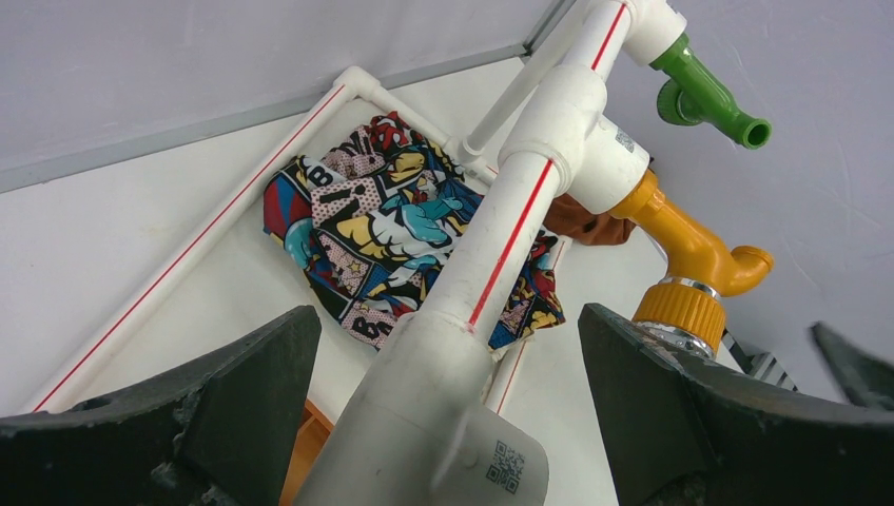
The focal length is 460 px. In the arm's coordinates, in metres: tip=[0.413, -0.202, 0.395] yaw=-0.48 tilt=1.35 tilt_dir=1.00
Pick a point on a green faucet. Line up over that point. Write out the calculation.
Green faucet: pixel (697, 100)
Where the gripper would land: (447, 311)
Gap right in the picture ≈ 0.195 m
Gap up in the picture ≈ 0.184 m
Picture right, in the arm's axes = (cos(yaw), sin(yaw)) = (cos(-0.48), sin(-0.48)) = (0.887, -0.462)
Picture up, in the arm's axes = (-sin(yaw), cos(yaw)) = (0.462, 0.887)
Move = gap right × picture right + gap up × picture up = 0.195 × (0.887, -0.462) + 0.184 × (0.462, 0.887) = (0.258, 0.073) m
New position = tip + move = (0.413, -0.202) + (0.258, 0.073) = (0.671, -0.129) m
Distance to move = √(0.258² + 0.073²) = 0.268 m
Lined up already (within 0.02 m)? 0.268 ≥ 0.02, so no
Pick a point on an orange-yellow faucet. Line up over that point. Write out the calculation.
Orange-yellow faucet: pixel (712, 273)
Where the gripper would land: (447, 311)
Gap right in the picture ≈ 0.142 m
Gap up in the picture ≈ 0.039 m
Picture right, in the arm's axes = (cos(yaw), sin(yaw)) = (cos(-0.48), sin(-0.48)) = (0.887, -0.462)
Picture up, in the arm's axes = (-sin(yaw), cos(yaw)) = (0.462, 0.887)
Move = gap right × picture right + gap up × picture up = 0.142 × (0.887, -0.462) + 0.039 × (0.462, 0.887) = (0.144, -0.031) m
New position = tip + move = (0.413, -0.202) + (0.144, -0.031) = (0.557, -0.233) m
Distance to move = √(0.144² + (-0.031)²) = 0.147 m
Lined up already (within 0.02 m)? 0.147 ≥ 0.02, so no
